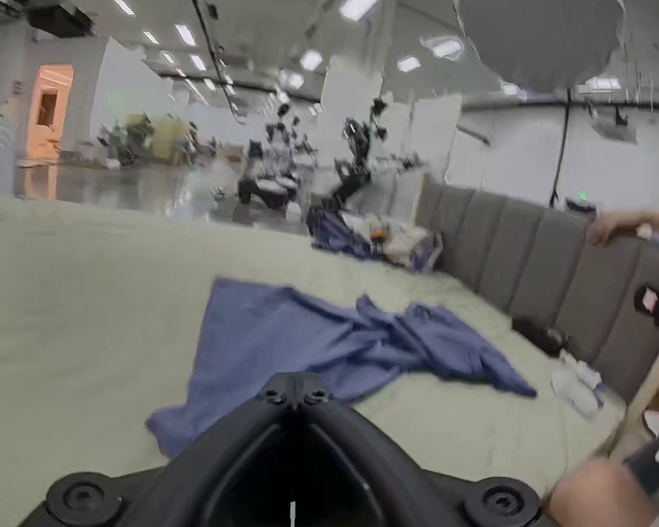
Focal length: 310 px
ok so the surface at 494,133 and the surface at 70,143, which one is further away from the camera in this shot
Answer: It's the surface at 494,133.
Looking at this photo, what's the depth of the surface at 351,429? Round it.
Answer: The surface at 351,429 sits about 8 cm away.
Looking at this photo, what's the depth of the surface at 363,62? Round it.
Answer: 556 cm, roughly.
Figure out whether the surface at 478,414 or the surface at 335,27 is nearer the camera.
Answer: The surface at 478,414 is nearer.
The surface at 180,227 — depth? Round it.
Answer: 94 cm.
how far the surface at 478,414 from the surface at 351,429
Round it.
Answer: roughly 45 cm
